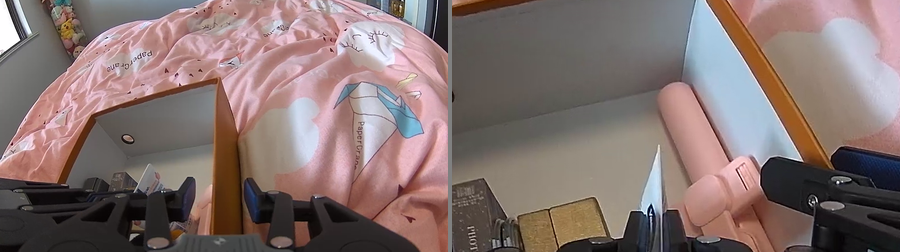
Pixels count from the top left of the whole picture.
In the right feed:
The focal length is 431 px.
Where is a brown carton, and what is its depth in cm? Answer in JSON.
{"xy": [476, 216], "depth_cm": 20.8}
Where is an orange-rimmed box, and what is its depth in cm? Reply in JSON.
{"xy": [714, 51], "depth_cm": 26.1}
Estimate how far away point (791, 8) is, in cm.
29.1
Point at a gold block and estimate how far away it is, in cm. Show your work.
Position in the image: (562, 227)
Edges: (553, 230), (603, 216)
Size in the image = sqrt((603 - 553)^2 + (230 - 216)^2) = 52 px
Physical size: about 2.7 cm
Distance from the camera = focal length * physical size / size in the image = 431 * 2.7 / 52 = 22.4 cm
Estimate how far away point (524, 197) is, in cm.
27.1
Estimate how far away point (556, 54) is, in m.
0.270
